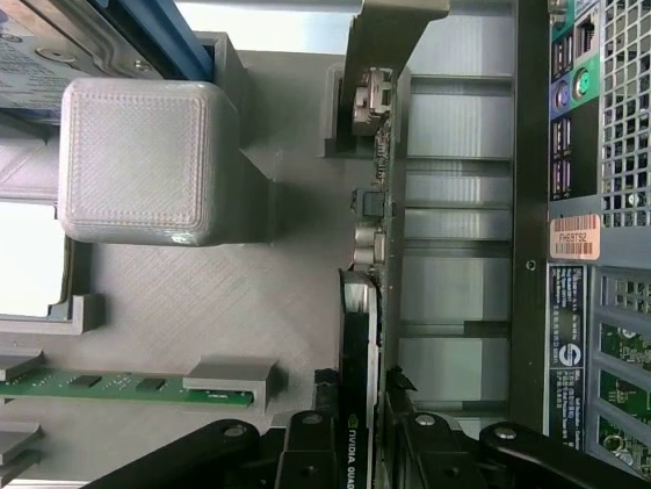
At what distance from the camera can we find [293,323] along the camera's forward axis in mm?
220

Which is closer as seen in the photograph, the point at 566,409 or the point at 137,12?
the point at 137,12

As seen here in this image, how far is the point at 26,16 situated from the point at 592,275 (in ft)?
0.73

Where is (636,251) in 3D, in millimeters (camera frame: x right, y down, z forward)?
(102, 2, 146)

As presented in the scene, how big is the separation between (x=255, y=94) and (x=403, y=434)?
6.70 inches

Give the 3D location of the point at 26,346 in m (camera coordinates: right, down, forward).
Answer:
(-0.142, 0.048, 0.219)

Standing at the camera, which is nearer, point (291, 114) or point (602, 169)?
point (602, 169)

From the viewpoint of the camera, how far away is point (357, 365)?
13.9cm

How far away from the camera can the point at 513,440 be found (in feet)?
0.31

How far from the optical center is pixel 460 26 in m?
0.22

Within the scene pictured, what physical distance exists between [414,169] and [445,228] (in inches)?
1.29

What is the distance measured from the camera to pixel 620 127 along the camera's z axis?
155mm

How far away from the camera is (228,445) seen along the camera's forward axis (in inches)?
3.68

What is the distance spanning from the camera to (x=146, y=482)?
82mm

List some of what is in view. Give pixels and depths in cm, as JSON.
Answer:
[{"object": "gpu", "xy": [357, 332], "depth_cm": 14.0}]

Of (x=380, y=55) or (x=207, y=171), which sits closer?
(x=207, y=171)

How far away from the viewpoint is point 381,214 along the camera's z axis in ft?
0.47

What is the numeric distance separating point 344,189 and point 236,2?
0.11 m
